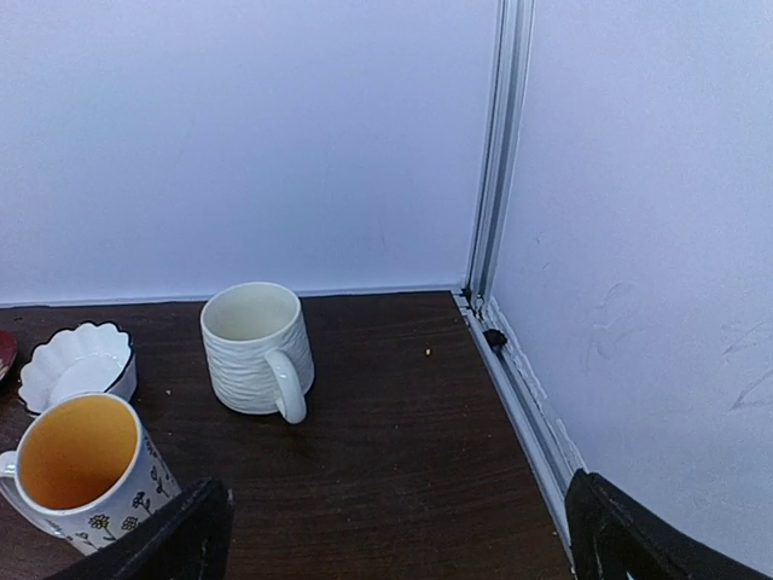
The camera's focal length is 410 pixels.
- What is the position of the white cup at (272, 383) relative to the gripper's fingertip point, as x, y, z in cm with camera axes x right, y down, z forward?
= [-10.3, 2.7, 24.0]
